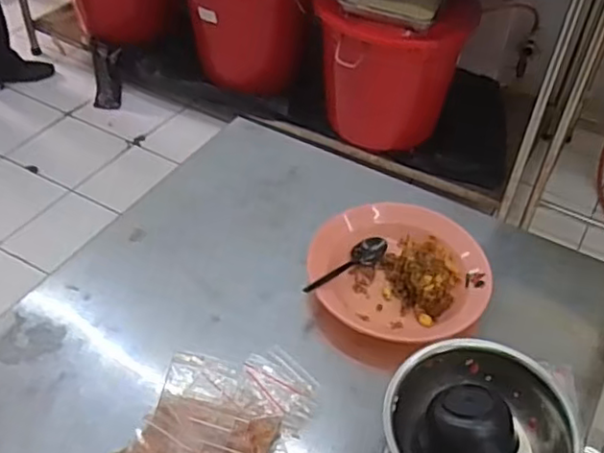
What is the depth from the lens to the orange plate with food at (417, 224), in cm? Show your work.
Edges: (305, 273), (492, 273)
True span parallel to the image plane ≈ 21.8 cm
Span in pixels = 492 − 305 = 187 px
Focal length ≈ 650 px
Distance = focal length × true span / span in pixels = 650 × 21.8 / 187 = 75.8 cm
